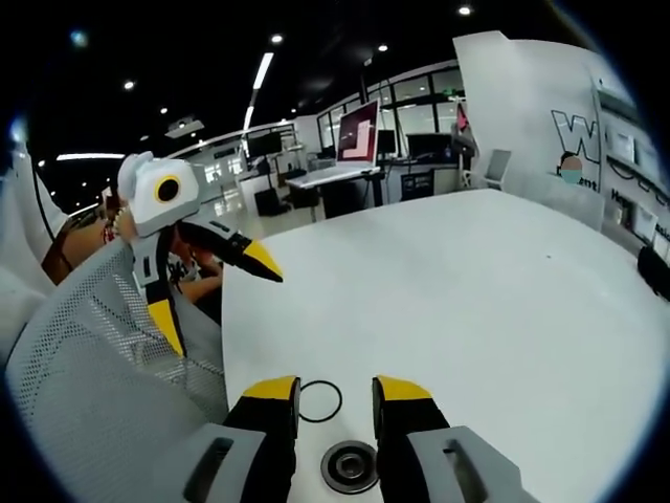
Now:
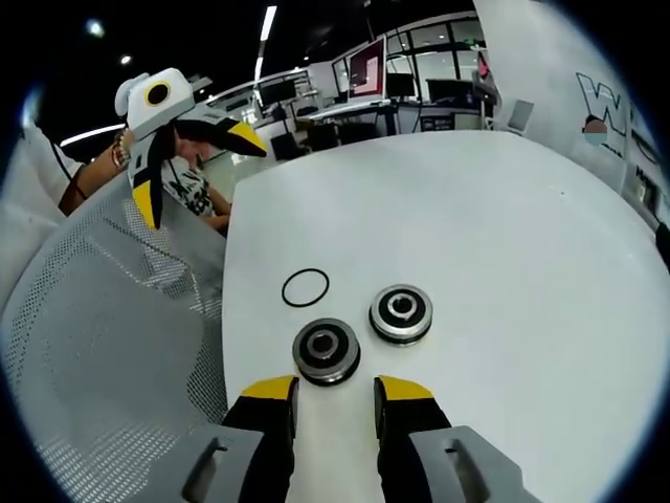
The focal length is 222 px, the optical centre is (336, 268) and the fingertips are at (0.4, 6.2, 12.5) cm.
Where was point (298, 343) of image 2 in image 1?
[326, 464]
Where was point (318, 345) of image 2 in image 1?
[346, 467]
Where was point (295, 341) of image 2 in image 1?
[323, 462]
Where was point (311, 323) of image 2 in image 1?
[334, 446]
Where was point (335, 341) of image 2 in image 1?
[361, 461]
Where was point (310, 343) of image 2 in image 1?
[339, 465]
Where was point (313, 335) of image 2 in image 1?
[340, 458]
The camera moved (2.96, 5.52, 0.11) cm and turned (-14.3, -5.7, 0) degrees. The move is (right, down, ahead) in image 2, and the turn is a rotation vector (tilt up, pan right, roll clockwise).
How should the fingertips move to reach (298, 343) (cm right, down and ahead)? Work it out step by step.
Same point in image 1: (326, 464)
Lens distortion: noticeable, but triangulation still works here
With the camera's turn undone = (326, 464) rotated by (14.3, 5.7, 0) degrees = (348, 382)
Disparity in x = 348 - 298 = 50 px
Pixels from centre = 348 - 336 = 12 px
Depth = (focal length · move right - pixels from centre · move ahead) / disparity = (222 · 2.96 - 12 · 0.11) / 50 = (657.12 - 1.32) / 50 = 655.8 / 50 = 13.1 cm
Right of the camera ≈ -2.4 cm
Down from the camera ≈ 4.6 cm
Offset = (right, down, depth) - fingertips = (-2.4, 4.6, 13.1) - (0.4, 6.2, 12.5) = (-2.8, -1.6, 0.6) cm
Would closing now pinch that exact spot? maybe
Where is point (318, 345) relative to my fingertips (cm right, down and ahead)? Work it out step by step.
Same point in image 1: (346, 467)
Lens distortion: noticeable, but triangulation still works here
With the camera's turn undone = (346, 467) rotated by (14.3, 5.7, 0) degrees = (365, 385)
Disparity in x = 365 - 318 = 47 px
Pixels from centre = 365 - 336 = 29 px
Depth = (focal length · move right - pixels from centre · move ahead) / disparity = (222 · 2.96 - 29 · 0.11) / 47 = (657.12 - 3.19) / 47 = 653.93 / 47 = 13.9 cm
Right of the camera ≈ -1.2 cm
Down from the camera ≈ 5.0 cm
Offset = (right, down, depth) - fingertips = (-1.2, 5.0, 13.9) - (0.4, 6.2, 12.5) = (-1.6, -1.2, 1.4) cm
Would closing now pinch that exact spot? maybe
